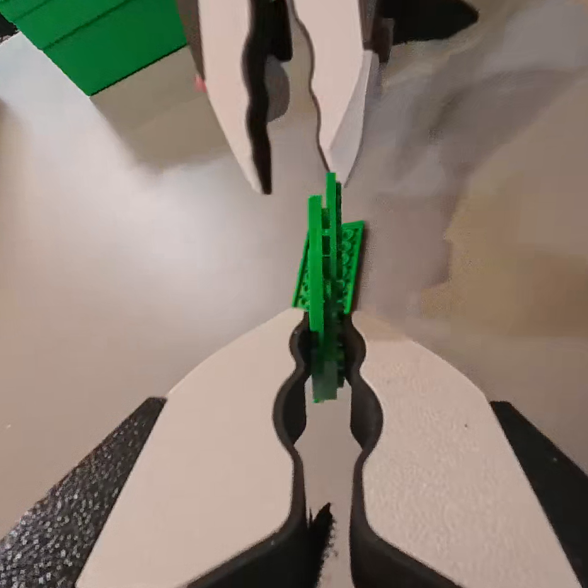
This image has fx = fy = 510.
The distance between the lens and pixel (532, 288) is twenty-two centimetres.
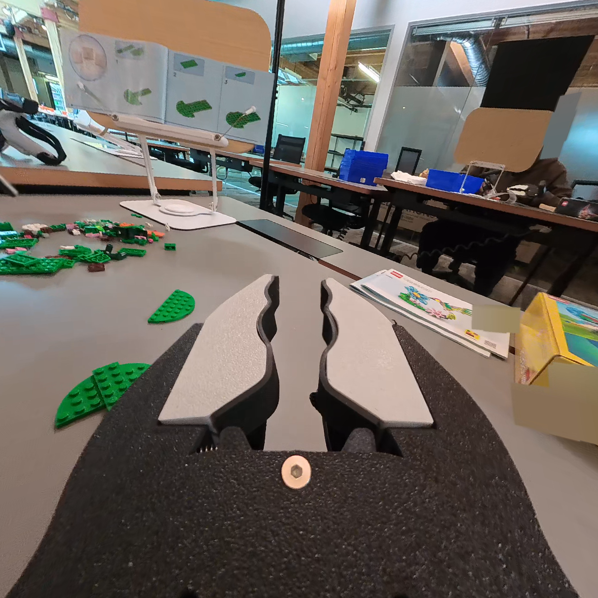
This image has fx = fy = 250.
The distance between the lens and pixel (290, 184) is two hundred nine centimetres.
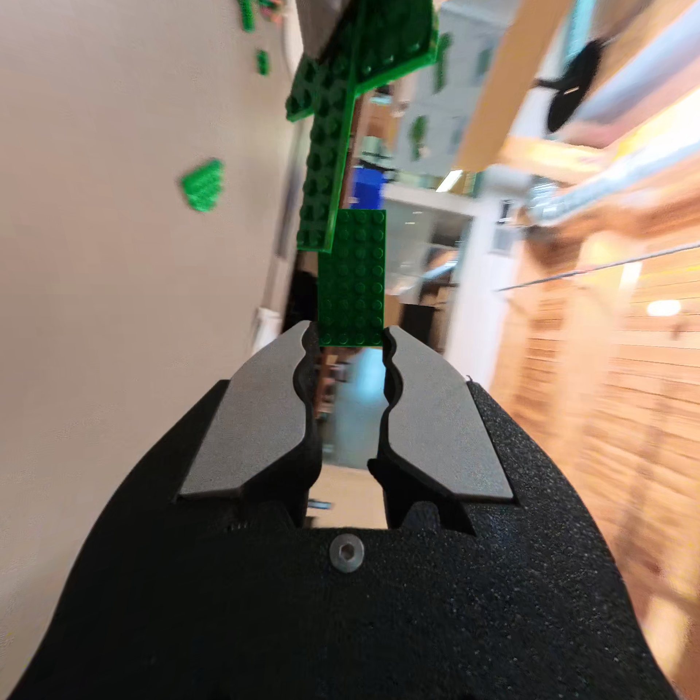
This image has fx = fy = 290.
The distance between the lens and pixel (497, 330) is four hundred four centimetres.
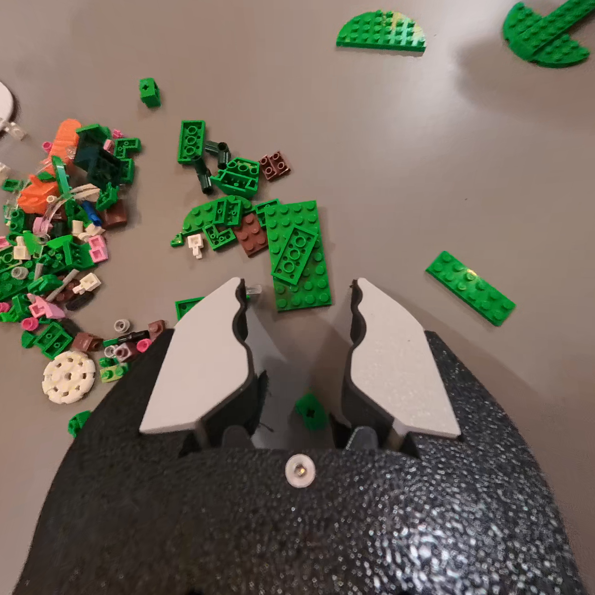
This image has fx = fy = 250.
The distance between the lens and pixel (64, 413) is fourteen centimetres.
